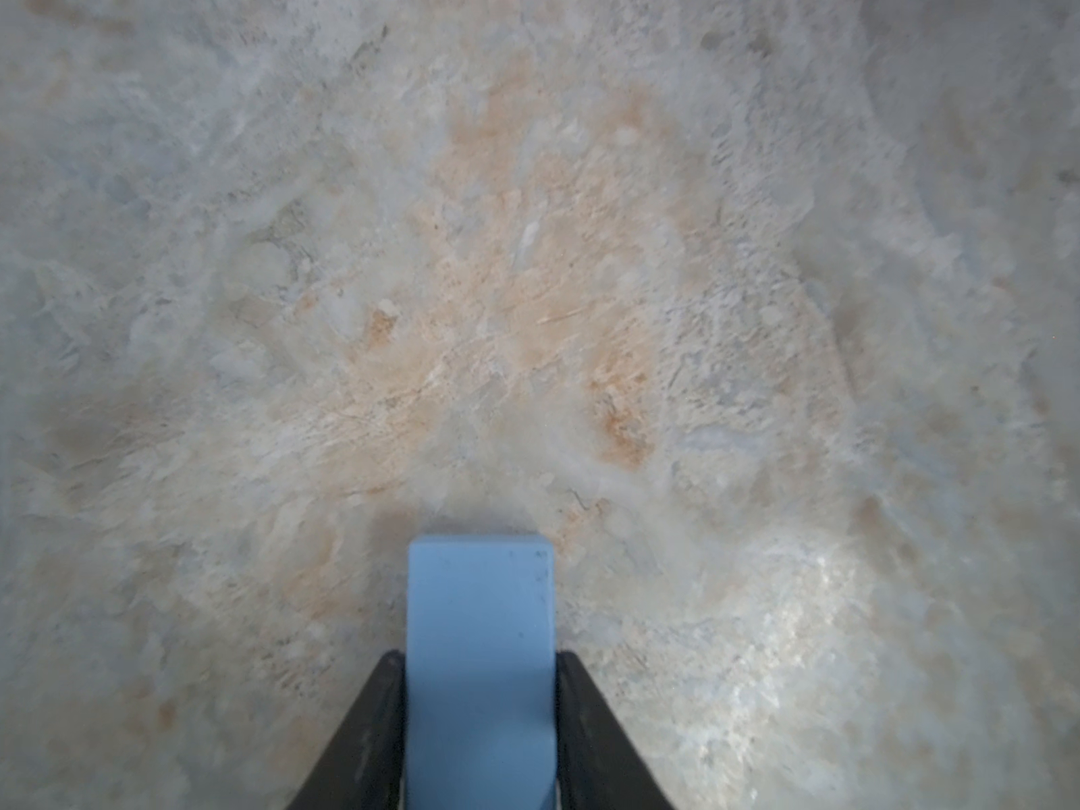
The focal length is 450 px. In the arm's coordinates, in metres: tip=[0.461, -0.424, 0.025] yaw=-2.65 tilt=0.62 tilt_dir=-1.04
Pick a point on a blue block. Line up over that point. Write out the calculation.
Blue block: at (479, 644)
Spot straight below the gripper: (482, 668)
Offset right in the picture ≈ -0.001 m
Offset up in the picture ≈ 0.007 m
Picture right, in the arm's axes = (cos(yaw), sin(yaw)) = (cos(-2.65), sin(-2.65)) = (-0.882, -0.472)
Picture up, in the arm's axes = (-sin(yaw), cos(yaw)) = (0.472, -0.882)
Move = offset right · picture right + offset up · picture up = -0.001 · (-0.882, -0.472) + 0.007 · (0.472, -0.882) = (0.004, -0.006) m
New position = tip + move = (0.461, -0.424) + (0.004, -0.006) = (0.465, -0.430) m
Length of the move = √(0.004² + (-0.006)²) = 0.007 m
Already lined up (within 0.02 m)? 0.007 < 0.02, so yes
